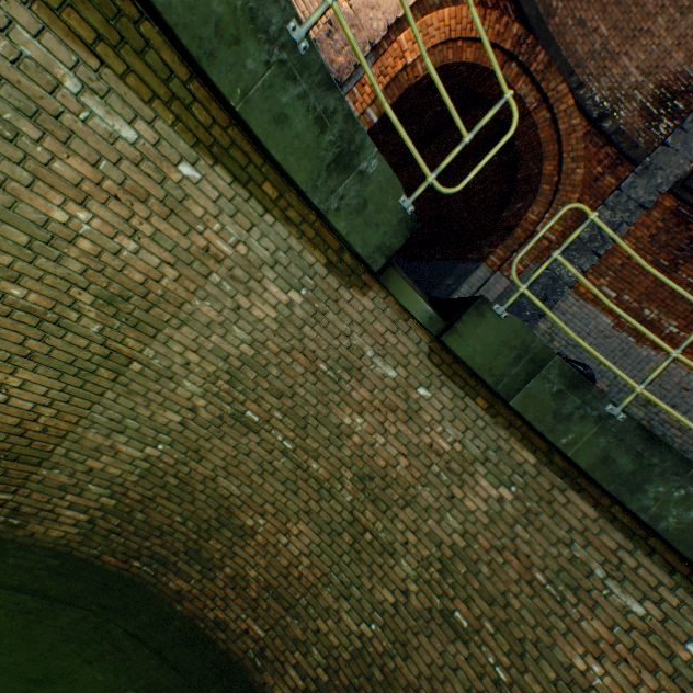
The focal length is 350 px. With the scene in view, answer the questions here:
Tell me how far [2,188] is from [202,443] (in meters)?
2.64

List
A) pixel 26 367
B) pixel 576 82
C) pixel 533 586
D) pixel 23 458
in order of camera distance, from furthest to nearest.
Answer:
pixel 576 82 → pixel 533 586 → pixel 23 458 → pixel 26 367

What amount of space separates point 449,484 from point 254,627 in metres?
2.88

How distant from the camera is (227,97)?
2.26 meters

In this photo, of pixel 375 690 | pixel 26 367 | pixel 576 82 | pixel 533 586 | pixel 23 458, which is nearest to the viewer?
pixel 26 367

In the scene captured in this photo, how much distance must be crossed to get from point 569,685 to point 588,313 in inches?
225

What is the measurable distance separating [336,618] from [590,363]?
600cm

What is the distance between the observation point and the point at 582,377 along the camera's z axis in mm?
3497

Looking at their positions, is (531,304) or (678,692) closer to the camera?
(678,692)

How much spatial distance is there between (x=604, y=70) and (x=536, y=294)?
4373 millimetres

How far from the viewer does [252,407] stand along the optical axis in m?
3.78

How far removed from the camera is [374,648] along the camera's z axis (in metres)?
3.90

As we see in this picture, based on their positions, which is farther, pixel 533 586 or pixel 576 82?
pixel 576 82

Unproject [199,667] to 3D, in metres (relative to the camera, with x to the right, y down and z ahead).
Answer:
(-1.77, 3.85, 4.23)

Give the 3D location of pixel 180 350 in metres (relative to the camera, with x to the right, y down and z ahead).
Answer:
(-1.58, 0.04, 3.33)

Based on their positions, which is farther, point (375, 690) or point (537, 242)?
point (537, 242)

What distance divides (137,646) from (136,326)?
393cm

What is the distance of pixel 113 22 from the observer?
6.62 ft

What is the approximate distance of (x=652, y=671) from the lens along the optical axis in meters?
3.02

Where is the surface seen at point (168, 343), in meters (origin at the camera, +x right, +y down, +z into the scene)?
(-1.66, -0.03, 3.26)

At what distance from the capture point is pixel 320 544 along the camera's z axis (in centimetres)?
410

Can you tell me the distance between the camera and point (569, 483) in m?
3.66

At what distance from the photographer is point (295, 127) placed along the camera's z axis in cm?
257
